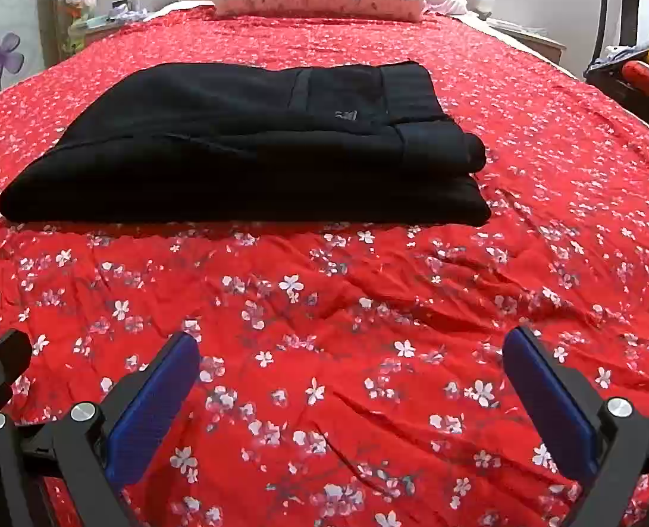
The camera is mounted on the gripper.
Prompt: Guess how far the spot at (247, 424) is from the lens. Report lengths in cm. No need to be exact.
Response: about 12 cm

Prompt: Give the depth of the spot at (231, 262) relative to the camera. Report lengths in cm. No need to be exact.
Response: about 17 cm

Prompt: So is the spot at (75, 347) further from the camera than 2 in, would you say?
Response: yes

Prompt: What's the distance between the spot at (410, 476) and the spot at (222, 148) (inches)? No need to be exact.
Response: about 6 in

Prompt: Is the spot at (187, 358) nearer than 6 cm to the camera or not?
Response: no

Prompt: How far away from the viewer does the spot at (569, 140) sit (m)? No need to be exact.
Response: about 0.36 m

